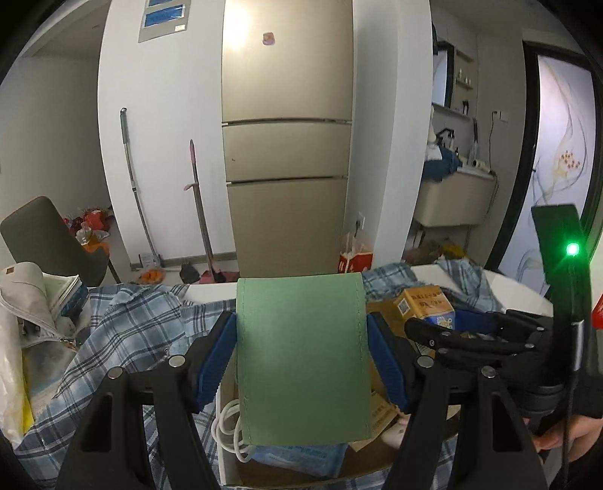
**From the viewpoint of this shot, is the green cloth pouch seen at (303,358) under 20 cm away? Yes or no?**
yes

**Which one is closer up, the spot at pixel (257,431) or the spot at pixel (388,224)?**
spot at pixel (257,431)

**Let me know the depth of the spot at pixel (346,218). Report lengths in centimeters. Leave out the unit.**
165.4

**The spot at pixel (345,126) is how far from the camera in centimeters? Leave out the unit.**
83.8

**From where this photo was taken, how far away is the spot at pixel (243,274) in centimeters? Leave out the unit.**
114.6

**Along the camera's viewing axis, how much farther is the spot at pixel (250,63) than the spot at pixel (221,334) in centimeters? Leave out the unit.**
53.3

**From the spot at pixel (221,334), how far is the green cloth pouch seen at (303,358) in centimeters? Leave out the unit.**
4.1

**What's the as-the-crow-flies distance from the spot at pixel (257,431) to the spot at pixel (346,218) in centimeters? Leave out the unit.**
163.9

